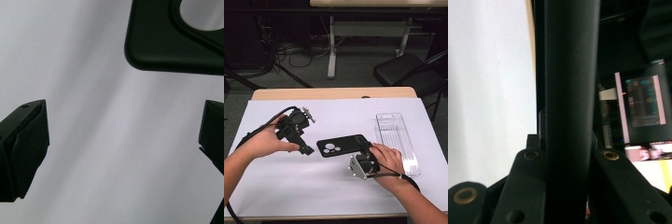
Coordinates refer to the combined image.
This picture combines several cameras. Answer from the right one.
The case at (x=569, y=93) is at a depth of 2.2 inches.
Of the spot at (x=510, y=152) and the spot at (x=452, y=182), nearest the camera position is the spot at (x=452, y=182).
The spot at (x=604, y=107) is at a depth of 54.4 inches.
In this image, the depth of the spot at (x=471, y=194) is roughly 2.3 inches.
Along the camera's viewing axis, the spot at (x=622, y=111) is 62.1 inches out.
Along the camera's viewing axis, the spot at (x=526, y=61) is 15.0 inches out.
